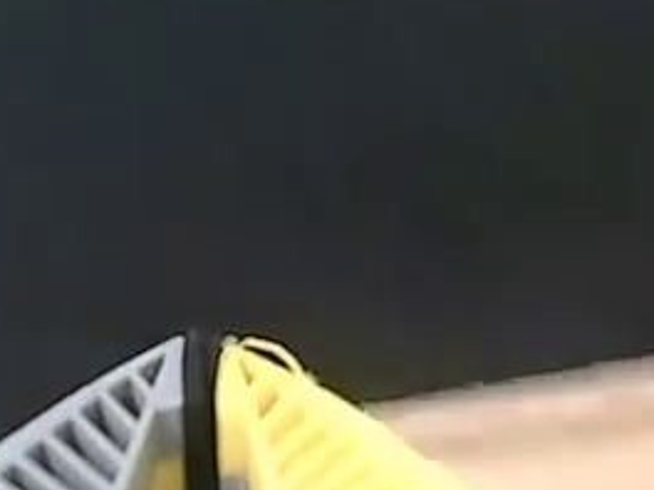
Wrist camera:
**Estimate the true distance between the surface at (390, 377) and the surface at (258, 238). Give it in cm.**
6.5

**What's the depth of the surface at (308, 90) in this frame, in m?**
0.403

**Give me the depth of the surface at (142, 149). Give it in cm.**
37.9

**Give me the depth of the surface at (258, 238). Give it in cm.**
34.8

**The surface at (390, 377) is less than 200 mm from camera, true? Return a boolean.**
False

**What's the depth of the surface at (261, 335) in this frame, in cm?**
32.1

